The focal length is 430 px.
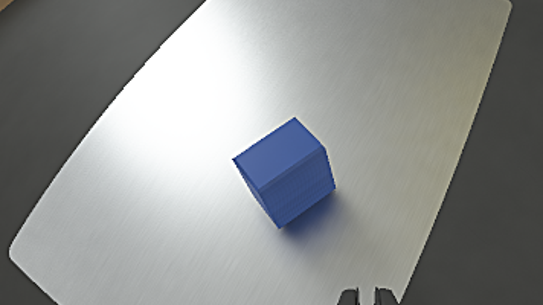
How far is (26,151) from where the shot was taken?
1.129ft

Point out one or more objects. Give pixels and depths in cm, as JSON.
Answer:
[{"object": "block", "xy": [285, 171], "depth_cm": 20.3}]

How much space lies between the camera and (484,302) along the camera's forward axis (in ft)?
0.583

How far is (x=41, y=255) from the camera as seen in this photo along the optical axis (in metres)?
0.270

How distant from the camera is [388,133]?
251mm

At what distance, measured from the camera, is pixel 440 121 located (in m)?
0.246

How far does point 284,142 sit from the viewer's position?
0.214 m

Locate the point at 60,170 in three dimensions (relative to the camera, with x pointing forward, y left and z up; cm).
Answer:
(31.5, 16.8, -1.0)

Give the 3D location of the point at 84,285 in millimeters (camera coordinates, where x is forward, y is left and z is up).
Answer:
(245, 120, -80)

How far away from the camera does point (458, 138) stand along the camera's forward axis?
0.774ft

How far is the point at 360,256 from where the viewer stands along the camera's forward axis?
0.688ft
